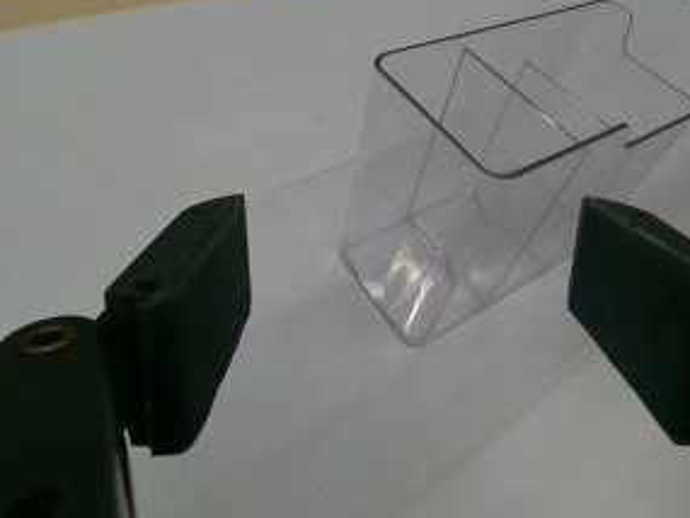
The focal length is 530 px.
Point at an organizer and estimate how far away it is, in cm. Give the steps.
Position in the image: (521, 122)
Edges: (339, 252), (626, 49)
Apparent size = sqrt((626 - 339)**2 + (252 - 49)**2) = 352 px
True size ~ 15.3 cm
Distance = focal length * true size / apparent size = 530 * 15.3 / 352 = 23.0 cm
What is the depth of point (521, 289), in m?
0.248
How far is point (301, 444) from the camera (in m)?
0.188
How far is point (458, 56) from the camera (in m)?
0.189
